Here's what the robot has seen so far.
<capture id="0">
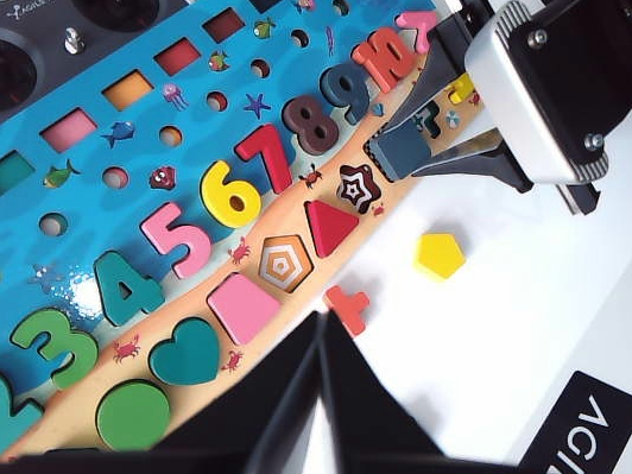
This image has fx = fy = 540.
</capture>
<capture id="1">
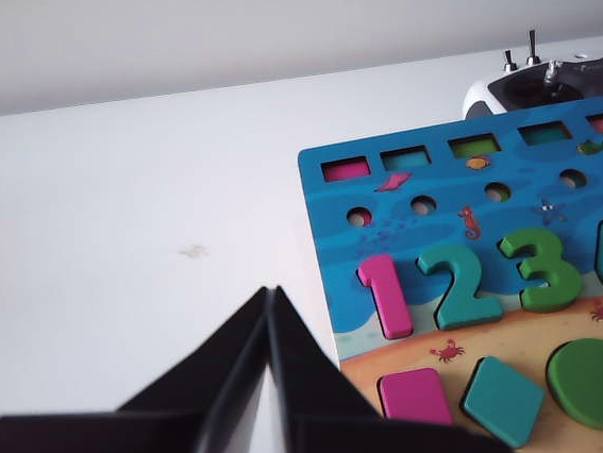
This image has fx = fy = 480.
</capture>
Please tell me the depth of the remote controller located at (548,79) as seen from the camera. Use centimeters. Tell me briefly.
Its depth is about 31.8 cm.
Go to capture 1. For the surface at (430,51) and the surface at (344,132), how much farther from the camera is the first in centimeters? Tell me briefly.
About 11.1 cm further away.
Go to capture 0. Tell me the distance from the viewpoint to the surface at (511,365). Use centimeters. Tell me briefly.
That's 35.2 cm.
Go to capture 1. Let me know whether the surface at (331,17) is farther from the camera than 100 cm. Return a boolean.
False
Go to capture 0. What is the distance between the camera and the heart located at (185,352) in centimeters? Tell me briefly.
Roughly 29.2 cm.
